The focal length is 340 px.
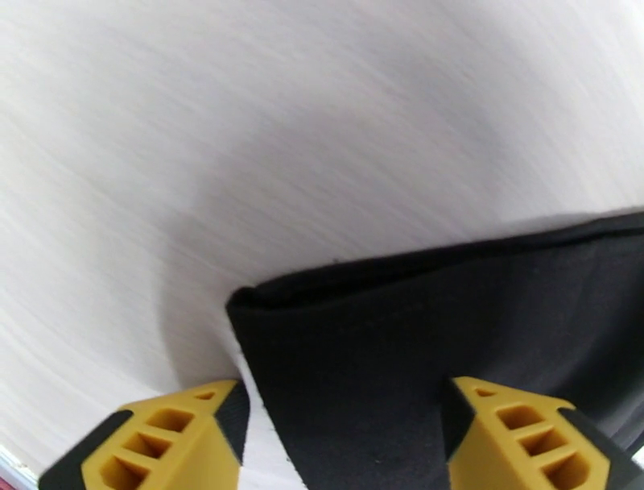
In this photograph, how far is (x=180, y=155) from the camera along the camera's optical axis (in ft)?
0.216

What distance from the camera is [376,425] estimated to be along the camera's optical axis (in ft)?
0.308

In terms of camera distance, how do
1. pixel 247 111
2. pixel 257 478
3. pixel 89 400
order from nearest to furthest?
pixel 247 111, pixel 89 400, pixel 257 478

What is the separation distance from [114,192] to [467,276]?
0.090m

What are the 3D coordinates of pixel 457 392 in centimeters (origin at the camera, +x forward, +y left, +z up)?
(8.0, -3.3, -4.2)

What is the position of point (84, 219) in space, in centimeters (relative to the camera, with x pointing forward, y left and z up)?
(6.7, 6.3, 0.5)

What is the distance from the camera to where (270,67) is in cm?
6.2

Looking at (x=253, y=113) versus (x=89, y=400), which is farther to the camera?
(x=89, y=400)

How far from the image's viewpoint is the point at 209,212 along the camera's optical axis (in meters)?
0.071

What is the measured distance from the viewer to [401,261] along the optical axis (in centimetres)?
8.1

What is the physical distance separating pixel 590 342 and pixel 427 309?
0.302 feet

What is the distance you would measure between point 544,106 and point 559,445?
3.29 inches

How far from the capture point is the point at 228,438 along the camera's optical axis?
0.074m

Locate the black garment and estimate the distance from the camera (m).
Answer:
[451, 323], 0.085 m

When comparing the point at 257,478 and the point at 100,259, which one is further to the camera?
the point at 257,478

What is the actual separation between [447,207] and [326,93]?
3.9 cm

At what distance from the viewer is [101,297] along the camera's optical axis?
0.075 m

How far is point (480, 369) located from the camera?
93mm
